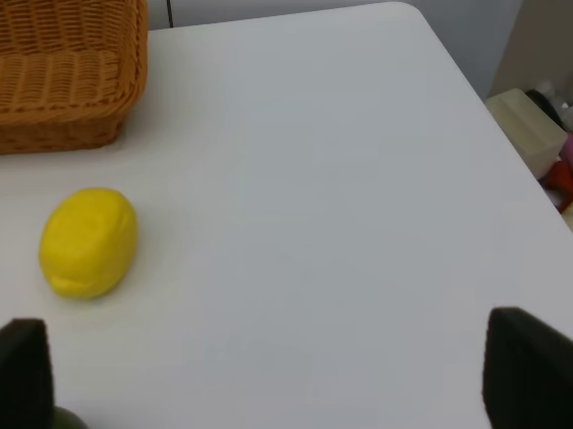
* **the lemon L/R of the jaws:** left
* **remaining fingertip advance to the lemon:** 260 millimeters
